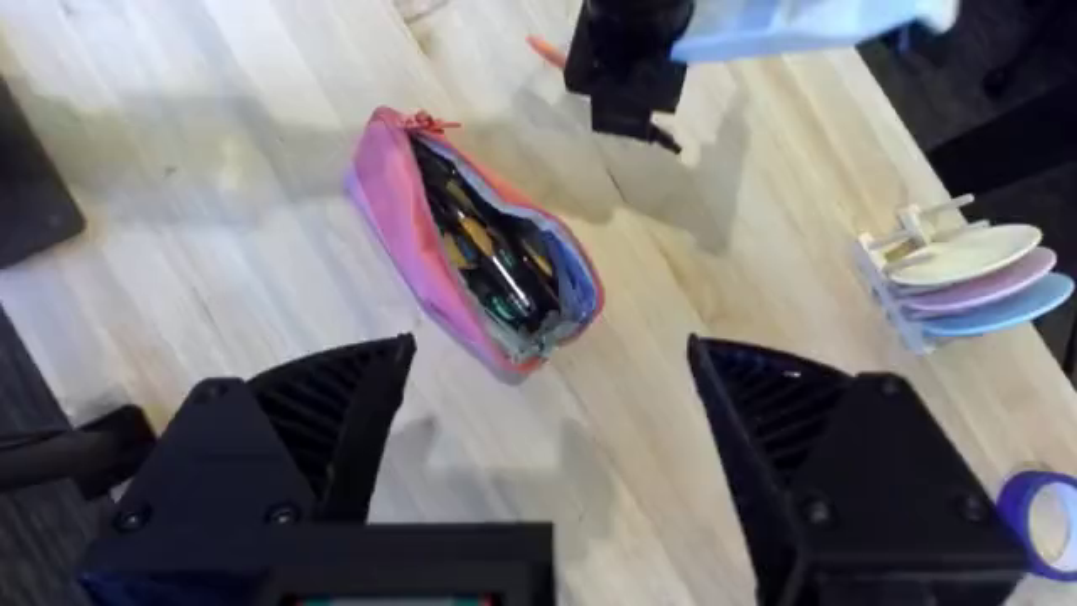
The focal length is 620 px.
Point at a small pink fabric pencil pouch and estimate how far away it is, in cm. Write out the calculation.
Position in the image: (495, 268)
Edges: (360, 141), (571, 339)
Apparent size = sqrt((571 - 360)^2 + (339 - 141)^2) = 289 px
True size ≈ 21.8 cm
Distance from the camera = focal length * true size / apparent size = 620 * 21.8 / 289 = 46.8 cm
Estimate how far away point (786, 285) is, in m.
0.570
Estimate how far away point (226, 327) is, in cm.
45.7
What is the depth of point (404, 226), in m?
0.425
